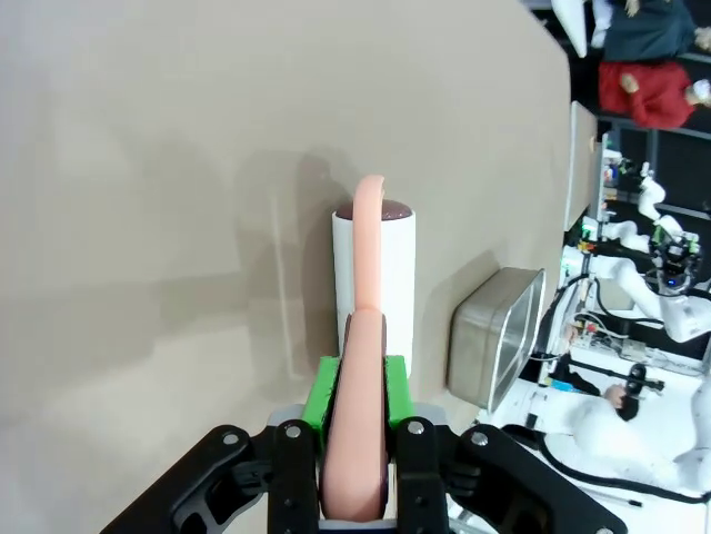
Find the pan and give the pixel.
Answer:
(493, 340)

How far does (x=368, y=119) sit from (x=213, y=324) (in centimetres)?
14.7

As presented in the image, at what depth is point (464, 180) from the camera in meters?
0.36

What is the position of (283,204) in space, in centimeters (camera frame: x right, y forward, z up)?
(-3.4, 19.3, 3.4)

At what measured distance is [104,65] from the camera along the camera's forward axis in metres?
0.11

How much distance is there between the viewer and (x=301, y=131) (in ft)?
0.63

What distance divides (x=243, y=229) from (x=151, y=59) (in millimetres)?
85

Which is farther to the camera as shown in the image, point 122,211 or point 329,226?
point 329,226

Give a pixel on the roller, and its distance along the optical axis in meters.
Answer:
[373,267], 0.175 meters

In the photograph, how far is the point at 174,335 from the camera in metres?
0.16

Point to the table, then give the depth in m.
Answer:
[146, 190], 0.135 m

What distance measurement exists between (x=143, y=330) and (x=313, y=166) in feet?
0.38

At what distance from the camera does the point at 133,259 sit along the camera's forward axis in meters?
0.14

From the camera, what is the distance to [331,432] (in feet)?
0.36

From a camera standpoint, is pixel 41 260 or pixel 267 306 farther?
pixel 267 306

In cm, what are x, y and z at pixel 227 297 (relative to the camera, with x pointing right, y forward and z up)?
(-5.7, 17.6, -1.1)

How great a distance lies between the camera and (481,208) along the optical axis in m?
0.40

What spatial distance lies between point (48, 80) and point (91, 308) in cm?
8.2

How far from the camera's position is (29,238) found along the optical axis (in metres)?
0.10

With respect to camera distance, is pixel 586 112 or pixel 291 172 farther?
pixel 586 112
